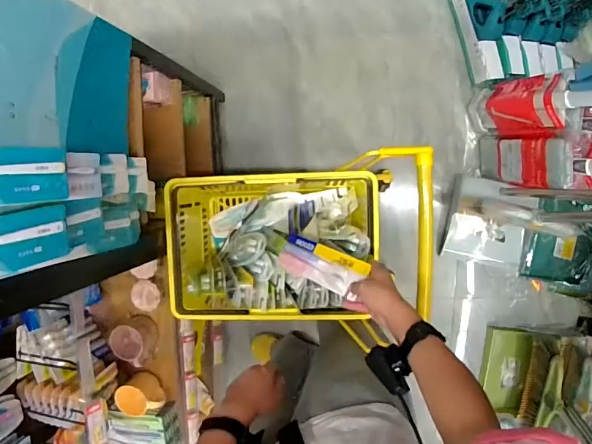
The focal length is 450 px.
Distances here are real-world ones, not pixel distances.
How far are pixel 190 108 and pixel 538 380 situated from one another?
1342 millimetres

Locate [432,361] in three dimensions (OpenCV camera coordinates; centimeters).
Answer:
(17.1, 15.9, 50.8)

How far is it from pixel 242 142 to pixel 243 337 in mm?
662

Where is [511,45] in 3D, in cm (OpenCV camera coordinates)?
(70.0, -52.9, 121.5)

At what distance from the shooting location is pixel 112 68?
2.224 feet

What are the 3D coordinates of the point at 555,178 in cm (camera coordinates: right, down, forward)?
(62.8, -10.7, 94.3)

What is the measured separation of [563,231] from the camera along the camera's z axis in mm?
1032

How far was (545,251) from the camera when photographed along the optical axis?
54.66 inches

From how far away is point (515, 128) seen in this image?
108.1cm

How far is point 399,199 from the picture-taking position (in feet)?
4.63

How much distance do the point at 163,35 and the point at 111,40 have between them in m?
0.81

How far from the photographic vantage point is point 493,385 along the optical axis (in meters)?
1.35

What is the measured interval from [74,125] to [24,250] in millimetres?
241

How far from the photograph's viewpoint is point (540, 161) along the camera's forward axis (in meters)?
1.00

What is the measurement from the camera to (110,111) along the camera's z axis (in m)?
0.68

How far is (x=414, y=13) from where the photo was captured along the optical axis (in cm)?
130.8
